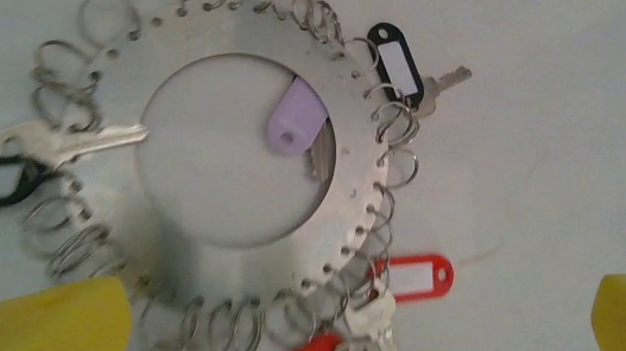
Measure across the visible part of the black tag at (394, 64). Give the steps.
Physical span ~ 4.8 cm
Opposite edges: (378, 24), (412, 108)
Span in pixels = sqrt((412 - 378)**2 + (108 - 24)**2) = 91 px
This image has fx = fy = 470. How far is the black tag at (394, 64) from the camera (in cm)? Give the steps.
Distance from the camera = focal length * physical span / span in pixels = 470 * 4.8 / 91 = 24.8 cm
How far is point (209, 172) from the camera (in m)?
0.200
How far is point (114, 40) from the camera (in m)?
0.192
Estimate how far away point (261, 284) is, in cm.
20.0
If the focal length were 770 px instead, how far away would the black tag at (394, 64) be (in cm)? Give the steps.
Distance from the camera = focal length * physical span / span in pixels = 770 * 4.8 / 91 = 40.6 cm
